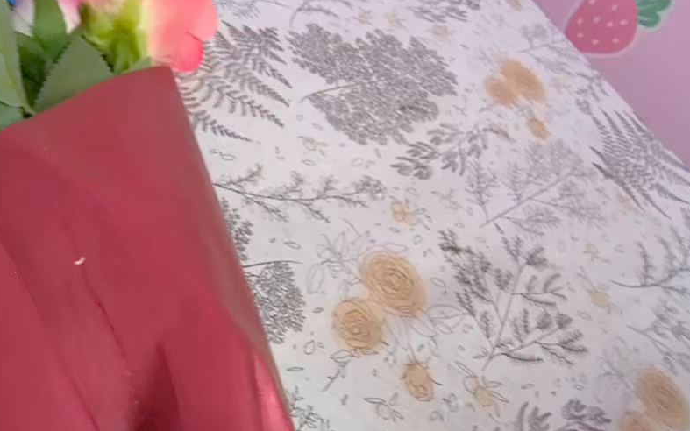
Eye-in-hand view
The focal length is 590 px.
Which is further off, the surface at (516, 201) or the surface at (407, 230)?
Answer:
the surface at (516, 201)
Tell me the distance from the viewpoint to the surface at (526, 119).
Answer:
roughly 20.4 inches
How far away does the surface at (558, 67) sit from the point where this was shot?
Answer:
roughly 23.8 inches
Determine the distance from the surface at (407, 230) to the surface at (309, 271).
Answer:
roughly 3.2 inches
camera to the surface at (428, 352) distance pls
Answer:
roughly 12.4 inches
